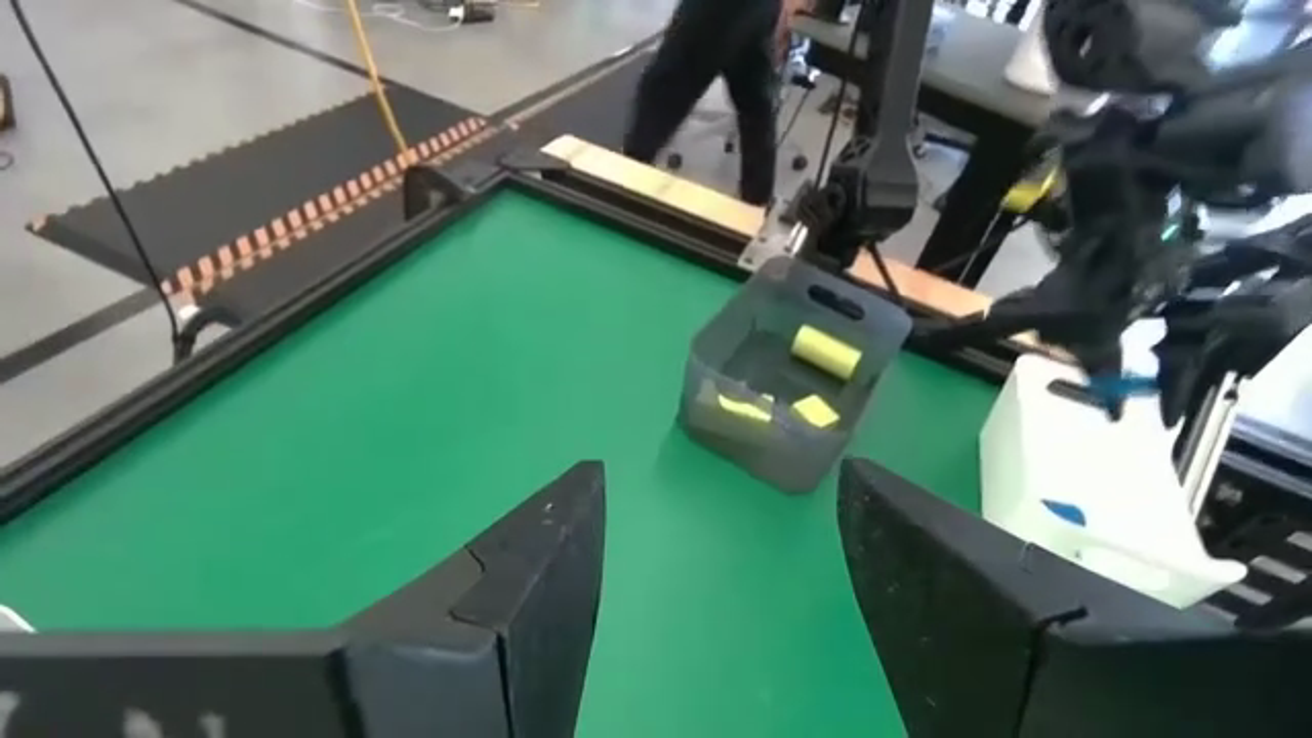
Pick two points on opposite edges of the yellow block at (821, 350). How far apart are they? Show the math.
Real span: about 5.9 cm
Edge pixels: (795, 337), (854, 366)
Apparent span = sqrt((854 - 795)^2 + (366 - 337)^2) = 66 px
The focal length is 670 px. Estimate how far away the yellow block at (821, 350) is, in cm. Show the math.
Distance from the camera = focal length * real span / apparent span = 670 * 5.9 / 66 = 59.9 cm
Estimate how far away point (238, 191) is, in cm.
203.7
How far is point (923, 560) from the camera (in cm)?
7.7
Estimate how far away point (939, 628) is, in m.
0.074
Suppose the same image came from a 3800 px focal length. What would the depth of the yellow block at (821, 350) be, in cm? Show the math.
Distance from the camera = focal length * real span / apparent span = 3800 * 5.9 / 66 = 339.7 cm
